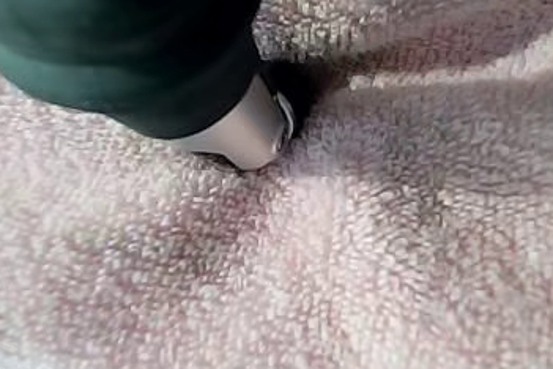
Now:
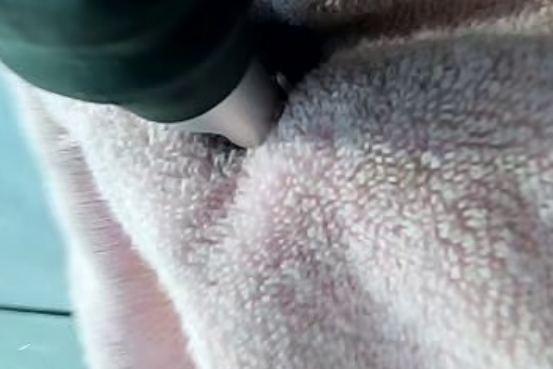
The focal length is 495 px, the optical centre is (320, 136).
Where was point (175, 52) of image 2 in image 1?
on the gripper
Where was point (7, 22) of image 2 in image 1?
on the gripper
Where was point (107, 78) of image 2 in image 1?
on the gripper
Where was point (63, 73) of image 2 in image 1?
on the gripper
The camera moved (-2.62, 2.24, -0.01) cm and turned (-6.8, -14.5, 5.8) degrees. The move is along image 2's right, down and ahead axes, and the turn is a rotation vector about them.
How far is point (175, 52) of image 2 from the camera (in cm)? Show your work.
In image 1: it moves with the camera, so can't triangulate
Depth ≈ 7.0 cm
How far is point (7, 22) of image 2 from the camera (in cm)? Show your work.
In image 1: it moves with the camera, so can't triangulate
Depth ≈ 5.9 cm
